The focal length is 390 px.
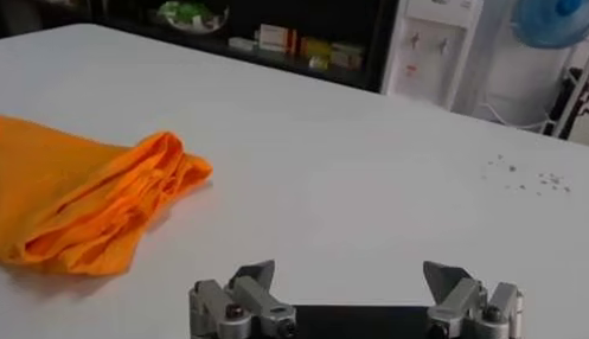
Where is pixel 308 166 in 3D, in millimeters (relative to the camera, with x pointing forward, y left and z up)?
(474, -18, 3)

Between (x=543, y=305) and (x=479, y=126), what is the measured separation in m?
0.362

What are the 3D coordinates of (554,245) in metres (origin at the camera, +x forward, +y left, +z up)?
(0.383, -0.272, -0.080)

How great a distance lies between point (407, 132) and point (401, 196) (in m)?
0.167

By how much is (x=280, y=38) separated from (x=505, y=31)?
1.022m

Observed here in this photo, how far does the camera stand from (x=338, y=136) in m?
0.542

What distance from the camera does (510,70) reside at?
1688mm

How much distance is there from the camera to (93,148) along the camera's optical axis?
42.9 cm

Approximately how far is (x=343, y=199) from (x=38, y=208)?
0.275 m

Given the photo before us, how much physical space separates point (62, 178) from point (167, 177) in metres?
0.090

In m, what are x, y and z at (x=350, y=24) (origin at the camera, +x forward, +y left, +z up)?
(1.857, -0.267, 0.686)

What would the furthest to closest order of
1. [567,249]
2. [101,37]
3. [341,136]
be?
[101,37], [341,136], [567,249]

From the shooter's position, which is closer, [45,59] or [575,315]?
[575,315]

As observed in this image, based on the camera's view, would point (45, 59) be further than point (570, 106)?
No

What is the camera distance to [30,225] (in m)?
0.314

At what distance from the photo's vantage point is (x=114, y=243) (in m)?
0.326

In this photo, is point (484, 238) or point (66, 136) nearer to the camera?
point (484, 238)

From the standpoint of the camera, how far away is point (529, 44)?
4.512 feet

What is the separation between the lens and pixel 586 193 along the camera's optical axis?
1.550 ft

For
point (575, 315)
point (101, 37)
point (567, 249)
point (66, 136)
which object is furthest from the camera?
point (101, 37)

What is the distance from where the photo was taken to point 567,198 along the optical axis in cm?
46.1

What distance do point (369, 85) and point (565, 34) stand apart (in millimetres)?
769

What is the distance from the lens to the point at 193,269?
12.93 inches
